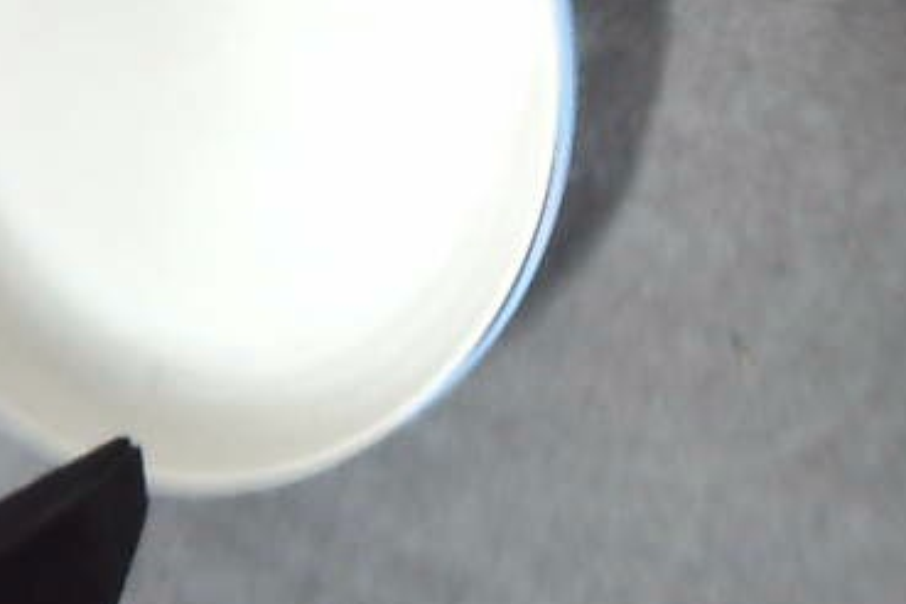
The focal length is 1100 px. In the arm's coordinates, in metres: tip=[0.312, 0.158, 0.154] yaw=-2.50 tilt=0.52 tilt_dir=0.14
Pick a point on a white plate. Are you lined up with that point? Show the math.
White plate: at (190, 62)
Where the gripper would land: (819, 276)
Offset right in the picture ≈ -0.160 m
Offset up in the picture ≈ 0.043 m
Picture right, in the arm's axes = (cos(yaw), sin(yaw)) = (cos(-2.50), sin(-2.50)) = (-0.801, -0.598)
Picture up, in the arm's axes = (-sin(yaw), cos(yaw)) = (0.598, -0.801)
Move = offset right × picture right + offset up × picture up = -0.160 × (-0.801, -0.598) + 0.043 × (0.598, -0.801) = (0.154, 0.061) m
New position = tip + move = (0.312, 0.158) + (0.154, 0.061) = (0.466, 0.219) m
Distance to move = √(0.154² + 0.061²) = 0.166 m
Lined up (within 0.02 m)? 0.166 ≥ 0.02, so no
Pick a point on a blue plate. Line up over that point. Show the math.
Blue plate: at (556, 146)
Where the gripper would land: (819, 276)
Offset right in the picture ≈ -0.054 m
Offset up in the picture ≈ 0.026 m
Picture right, in the arm's axes = (cos(yaw), sin(yaw)) = (cos(-2.50), sin(-2.50)) = (-0.801, -0.598)
Picture up, in the arm's axes = (-sin(yaw), cos(yaw)) = (0.598, -0.801)
Move = offset right × picture right + offset up × picture up = -0.054 × (-0.801, -0.598) + 0.026 × (0.598, -0.801) = (0.059, 0.011) m
New position = tip + move = (0.312, 0.158) + (0.059, 0.011) = (0.371, 0.169) m
Distance to move = √(0.059² + 0.011²) = 0.060 m
Lined up before the move (within 0.02 m)? 0.060 ≥ 0.02, so no
